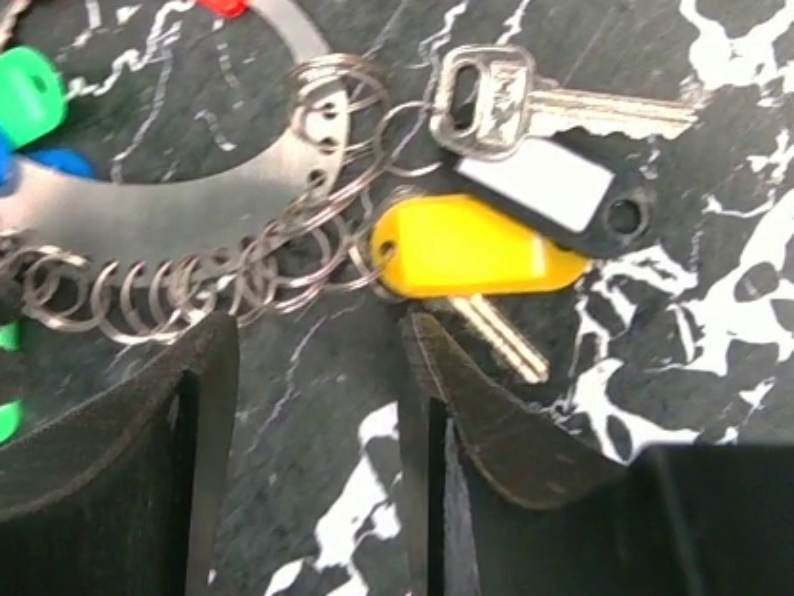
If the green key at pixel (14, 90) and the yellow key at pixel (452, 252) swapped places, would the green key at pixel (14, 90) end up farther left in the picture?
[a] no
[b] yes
a
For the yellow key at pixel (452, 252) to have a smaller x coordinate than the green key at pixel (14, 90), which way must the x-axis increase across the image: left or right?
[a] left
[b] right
a
